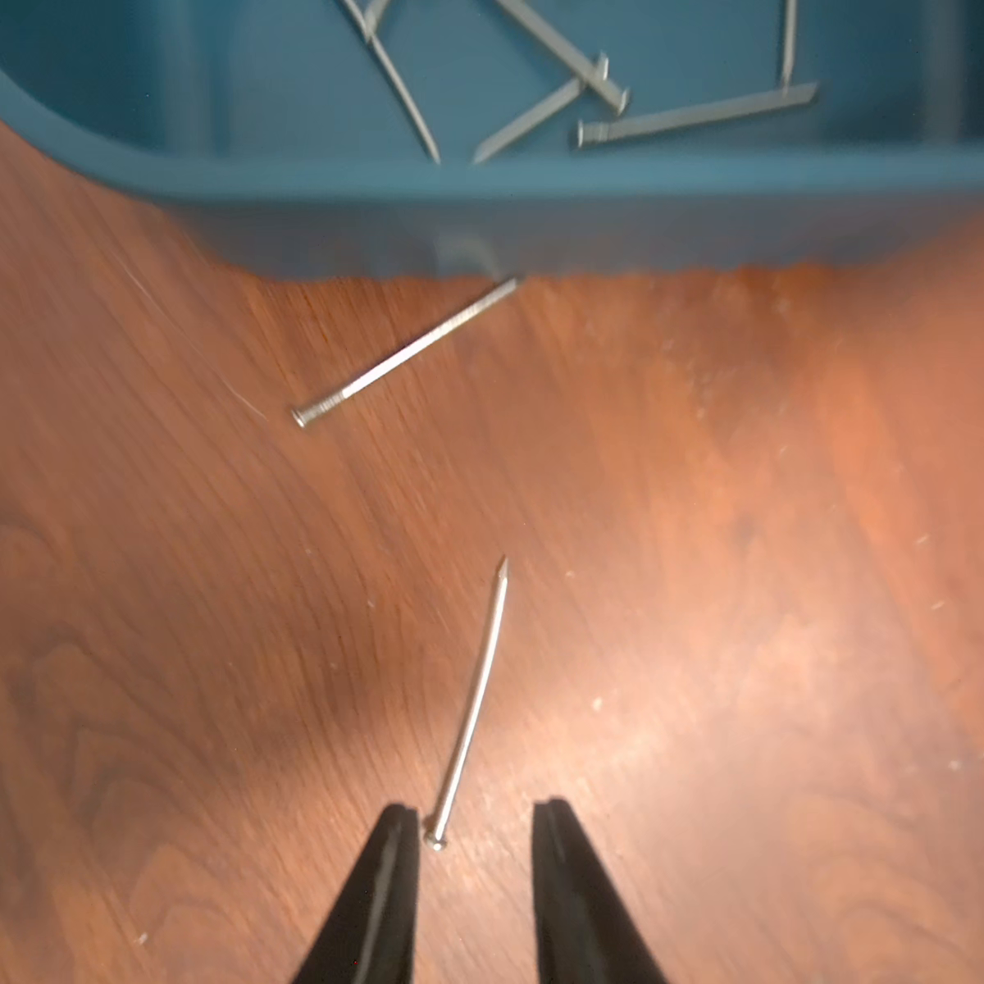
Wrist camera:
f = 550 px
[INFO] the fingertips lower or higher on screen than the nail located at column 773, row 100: lower
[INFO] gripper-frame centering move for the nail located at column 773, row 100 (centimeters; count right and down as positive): 8, -11
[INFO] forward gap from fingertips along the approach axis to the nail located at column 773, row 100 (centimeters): 12
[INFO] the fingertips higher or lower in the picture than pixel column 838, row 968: higher
